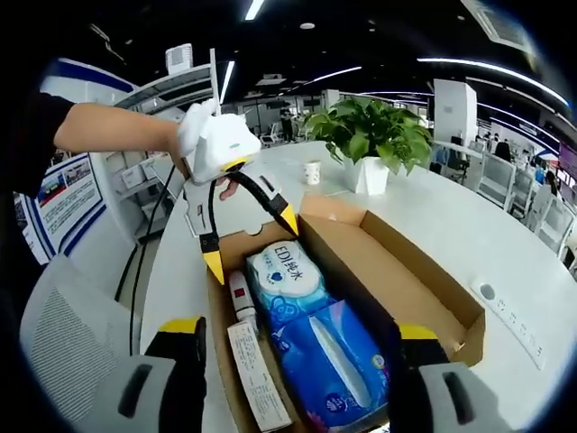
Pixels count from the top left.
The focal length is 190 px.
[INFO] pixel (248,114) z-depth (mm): 4942
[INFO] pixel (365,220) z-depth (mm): 372
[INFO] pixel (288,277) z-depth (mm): 232
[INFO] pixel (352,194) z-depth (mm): 565
